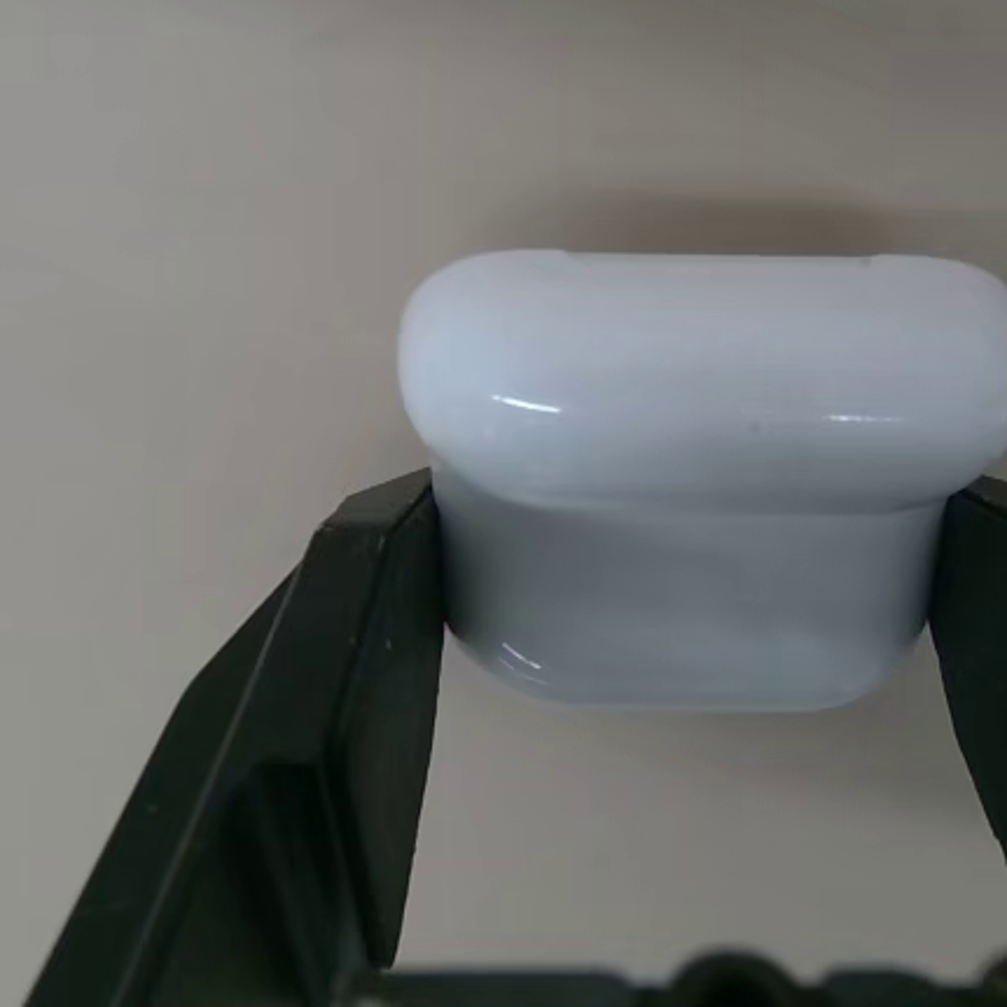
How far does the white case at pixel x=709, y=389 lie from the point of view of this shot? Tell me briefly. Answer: It's about 0.074m away.
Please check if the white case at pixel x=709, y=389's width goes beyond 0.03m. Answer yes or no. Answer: Yes.
